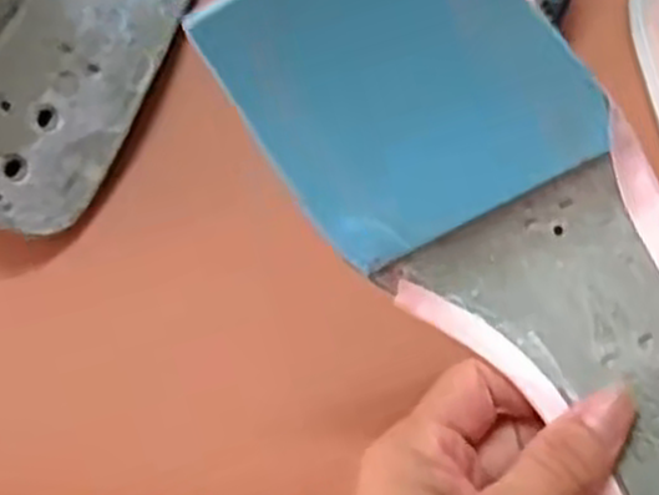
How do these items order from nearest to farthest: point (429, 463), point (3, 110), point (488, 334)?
point (429, 463) → point (488, 334) → point (3, 110)

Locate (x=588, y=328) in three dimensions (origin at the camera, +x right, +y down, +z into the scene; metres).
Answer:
(0.075, 0.023, 0.273)

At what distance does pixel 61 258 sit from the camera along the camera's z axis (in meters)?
0.39

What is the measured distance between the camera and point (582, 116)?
275 mm

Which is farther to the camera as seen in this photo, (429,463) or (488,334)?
(488,334)

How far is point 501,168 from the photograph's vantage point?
0.924 feet

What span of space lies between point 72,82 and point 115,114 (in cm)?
2.0

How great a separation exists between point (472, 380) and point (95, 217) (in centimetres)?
17.7

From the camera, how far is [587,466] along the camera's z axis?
24.4cm

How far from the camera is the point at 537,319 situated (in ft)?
0.92

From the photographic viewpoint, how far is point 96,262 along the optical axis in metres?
0.39

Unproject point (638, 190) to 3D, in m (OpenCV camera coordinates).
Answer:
(0.090, -0.017, 0.276)

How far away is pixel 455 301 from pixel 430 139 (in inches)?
1.90

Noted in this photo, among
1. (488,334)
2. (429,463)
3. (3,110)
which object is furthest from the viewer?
(3,110)

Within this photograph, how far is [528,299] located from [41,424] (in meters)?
0.20

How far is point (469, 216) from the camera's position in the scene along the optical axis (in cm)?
28.6

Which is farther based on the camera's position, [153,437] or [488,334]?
[153,437]

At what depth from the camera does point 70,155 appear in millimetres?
384

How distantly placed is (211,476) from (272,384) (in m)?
0.04

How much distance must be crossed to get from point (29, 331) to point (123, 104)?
95 millimetres

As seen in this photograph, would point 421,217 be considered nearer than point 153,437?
Yes

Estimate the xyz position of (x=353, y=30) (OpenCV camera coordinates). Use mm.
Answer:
(7, -57, 262)

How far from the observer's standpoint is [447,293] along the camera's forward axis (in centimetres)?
28.7
